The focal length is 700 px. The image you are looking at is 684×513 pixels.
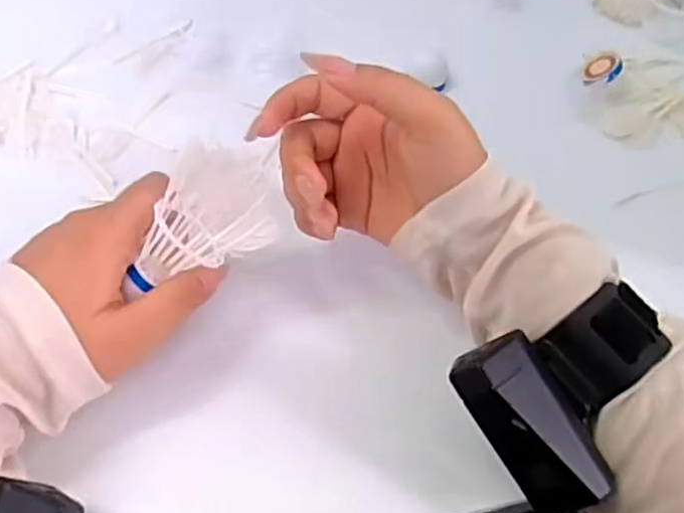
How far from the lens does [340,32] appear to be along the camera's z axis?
1.623 feet

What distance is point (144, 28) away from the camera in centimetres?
49.4

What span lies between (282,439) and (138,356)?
80mm

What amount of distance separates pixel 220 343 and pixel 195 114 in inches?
6.77

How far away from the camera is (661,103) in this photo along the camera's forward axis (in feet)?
1.528

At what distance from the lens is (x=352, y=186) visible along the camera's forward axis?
353mm

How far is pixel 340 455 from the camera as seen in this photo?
338mm

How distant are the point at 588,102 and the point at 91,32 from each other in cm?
34.8

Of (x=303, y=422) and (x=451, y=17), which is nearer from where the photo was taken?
(x=303, y=422)

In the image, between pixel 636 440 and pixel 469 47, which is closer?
pixel 636 440

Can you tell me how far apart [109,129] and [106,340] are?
0.621 feet

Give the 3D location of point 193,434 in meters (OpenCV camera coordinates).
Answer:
(-0.071, 0.084, 0.337)

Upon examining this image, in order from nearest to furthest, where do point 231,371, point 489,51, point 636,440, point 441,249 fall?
1. point 636,440
2. point 441,249
3. point 231,371
4. point 489,51

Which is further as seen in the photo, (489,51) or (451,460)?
(489,51)

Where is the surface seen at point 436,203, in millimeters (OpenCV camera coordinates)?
(41, -23, 308)

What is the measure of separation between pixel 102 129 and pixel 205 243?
0.153 metres

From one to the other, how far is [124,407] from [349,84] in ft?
0.603

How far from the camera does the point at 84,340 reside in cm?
29.6

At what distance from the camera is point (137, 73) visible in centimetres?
47.2

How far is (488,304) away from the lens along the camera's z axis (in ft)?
1.039

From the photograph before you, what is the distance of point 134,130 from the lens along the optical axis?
441 millimetres

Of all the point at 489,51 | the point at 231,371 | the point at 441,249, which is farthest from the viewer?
the point at 489,51

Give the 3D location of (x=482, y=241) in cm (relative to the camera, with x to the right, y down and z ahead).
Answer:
(6.1, -0.7, 30.9)
